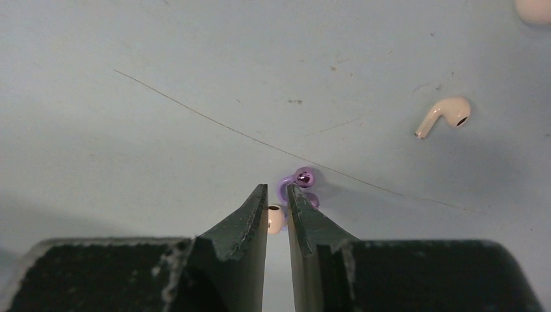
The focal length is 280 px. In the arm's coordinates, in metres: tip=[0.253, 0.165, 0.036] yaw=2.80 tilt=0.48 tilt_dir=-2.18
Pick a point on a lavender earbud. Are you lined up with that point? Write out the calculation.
Lavender earbud: pixel (303, 178)
Going straight down, the gripper lands at: (271, 169)
Offset right in the picture ~ 0.019 m
Offset up in the picture ~ -0.007 m
Picture right, in the arm's axes = (cos(yaw), sin(yaw)) = (cos(2.80), sin(2.80)) = (-0.942, 0.335)
Picture up, in the arm's axes = (-sin(yaw), cos(yaw)) = (-0.335, -0.942)
Move = offset right * picture right + offset up * picture up = 0.019 * (-0.942, 0.335) + (-0.007) * (-0.335, -0.942) = (-0.016, 0.013) m
Goal = tip + move = (0.253, 0.165) + (-0.016, 0.013) = (0.237, 0.178) m
Length of the move = sqrt((-0.016)**2 + 0.013**2) = 0.021 m
Lined up (within 0.02 m)? 0.021 >= 0.02, so no
